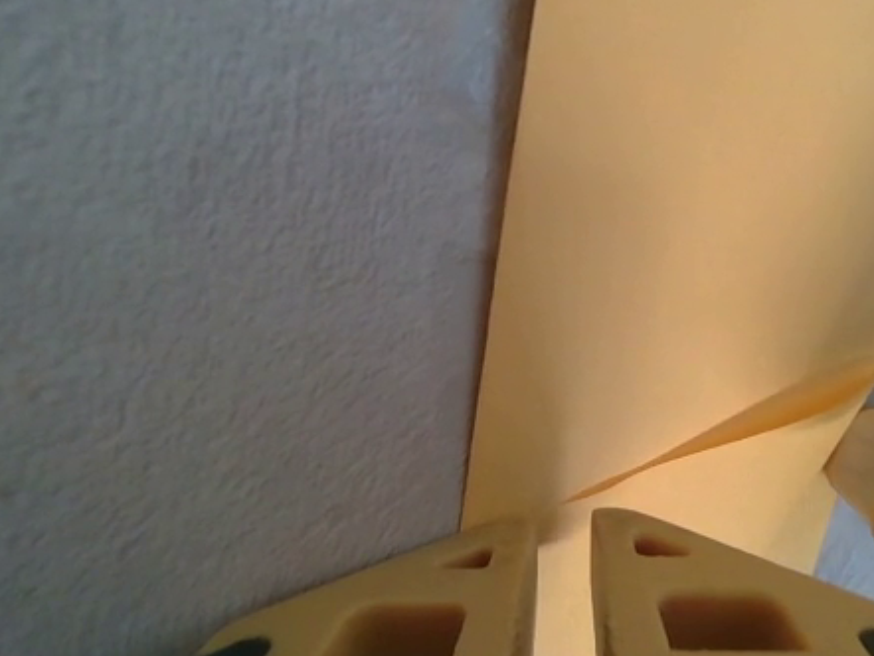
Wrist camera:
wrist cam says up or down from the tool axis for the paper near <758, 151>?
Up.

How far is it, along the gripper's heading, from the fingertips to the paper near <758, 151>?
About 2.5 centimetres.

Relative to the hand, does the paper near <758, 151> fall on the left or right?
Right.

